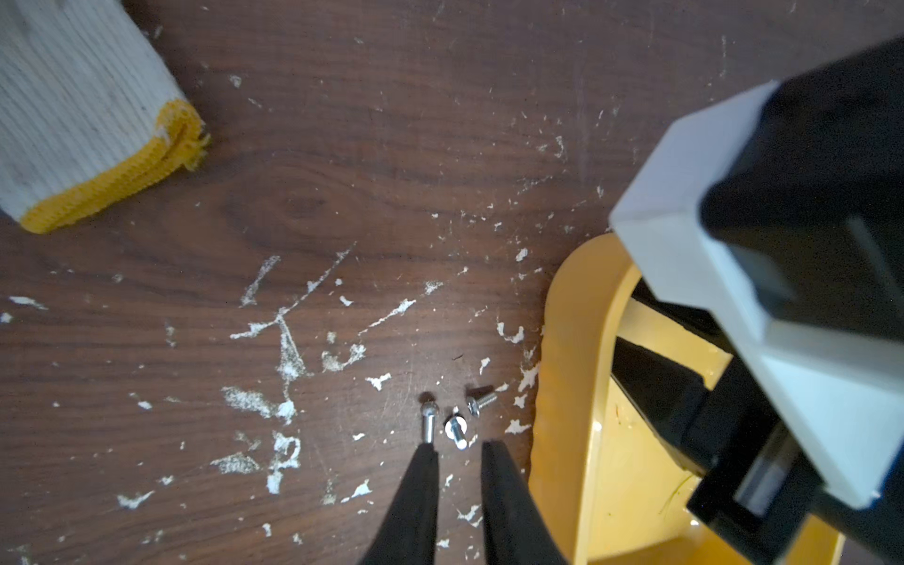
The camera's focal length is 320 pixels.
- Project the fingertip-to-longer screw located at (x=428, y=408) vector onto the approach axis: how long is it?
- Only counting the approach direction, the longer screw located at (x=428, y=408) is forward of the fingertip plane by 5.7 centimeters.
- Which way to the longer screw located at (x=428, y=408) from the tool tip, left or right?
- The side of the gripper that the longer screw located at (x=428, y=408) is on is the left.
